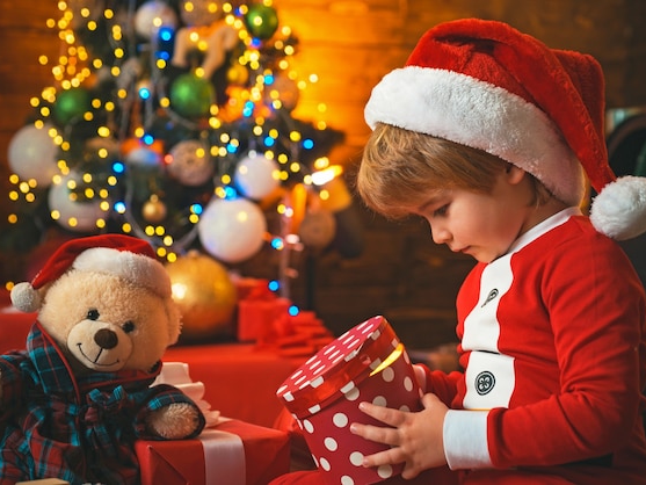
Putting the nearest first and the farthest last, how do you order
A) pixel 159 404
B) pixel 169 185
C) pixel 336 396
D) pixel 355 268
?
pixel 336 396 → pixel 159 404 → pixel 169 185 → pixel 355 268

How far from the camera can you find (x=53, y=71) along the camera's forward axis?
2.76m

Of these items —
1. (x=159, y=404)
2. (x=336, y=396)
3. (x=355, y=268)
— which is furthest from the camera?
(x=355, y=268)

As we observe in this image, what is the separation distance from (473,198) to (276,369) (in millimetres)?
1230

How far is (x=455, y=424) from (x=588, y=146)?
15.3 inches

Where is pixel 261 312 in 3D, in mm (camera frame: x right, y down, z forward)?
(-172, 197, 2553)

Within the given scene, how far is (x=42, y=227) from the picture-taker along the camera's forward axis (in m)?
2.63

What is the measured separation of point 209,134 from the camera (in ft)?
8.56

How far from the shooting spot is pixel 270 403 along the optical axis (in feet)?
7.49

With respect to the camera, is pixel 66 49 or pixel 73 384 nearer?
pixel 73 384

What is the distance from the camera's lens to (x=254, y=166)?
2.55m

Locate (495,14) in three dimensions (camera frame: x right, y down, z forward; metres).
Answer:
(0.70, -0.92, 3.70)

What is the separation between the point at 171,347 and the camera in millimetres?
2484

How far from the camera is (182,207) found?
8.77 ft

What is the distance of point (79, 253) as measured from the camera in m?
1.61

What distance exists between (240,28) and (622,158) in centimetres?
124

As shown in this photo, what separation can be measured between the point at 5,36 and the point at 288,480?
215 cm

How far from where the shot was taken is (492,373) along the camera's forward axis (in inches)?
47.1

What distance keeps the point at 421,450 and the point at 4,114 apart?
2.27 meters

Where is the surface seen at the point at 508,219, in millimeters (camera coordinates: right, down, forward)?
(245, -30, 1205)

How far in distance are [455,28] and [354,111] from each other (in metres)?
2.31

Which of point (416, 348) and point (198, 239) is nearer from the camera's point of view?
point (198, 239)
